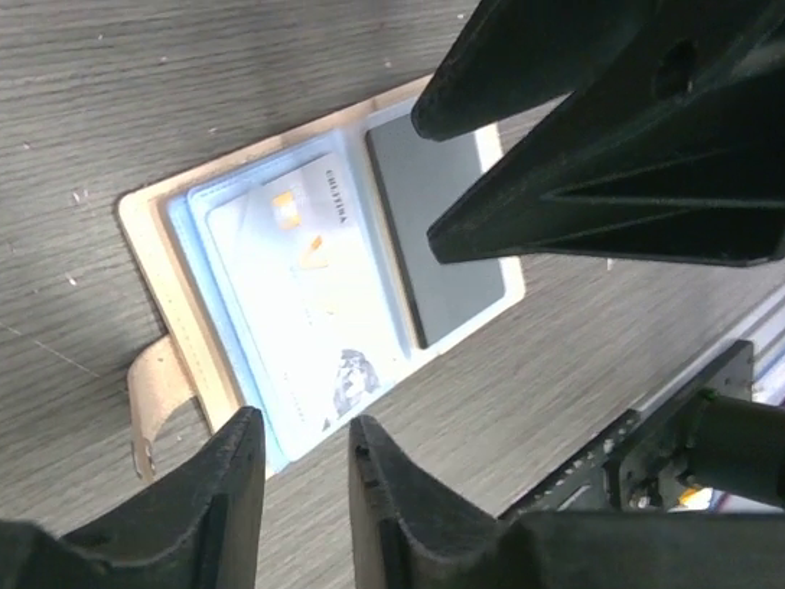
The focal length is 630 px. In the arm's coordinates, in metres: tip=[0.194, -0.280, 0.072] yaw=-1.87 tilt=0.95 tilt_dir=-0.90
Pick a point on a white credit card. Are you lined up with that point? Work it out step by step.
White credit card: at (289, 240)
Spot straight below the gripper: (195, 388)
Offset right in the image ≈ 0.030 m
Offset up in the image ≈ 0.045 m
Image right, in the arm's axes = (cos(yaw), sin(yaw)) = (cos(-1.87), sin(-1.87)) = (-0.295, -0.956)
Image up, in the arm's axes = (-sin(yaw), cos(yaw)) = (0.956, -0.295)
Move = offset right × image right + offset up × image up = 0.030 × (-0.295, -0.956) + 0.045 × (0.956, -0.295) = (0.034, -0.042) m
Goal = tip + move = (0.194, -0.280) + (0.034, -0.042) = (0.228, -0.322) m
Length of the move = √(0.034² + (-0.042)²) = 0.054 m
Lined up (within 0.02 m)? 0.054 ≥ 0.02, so no
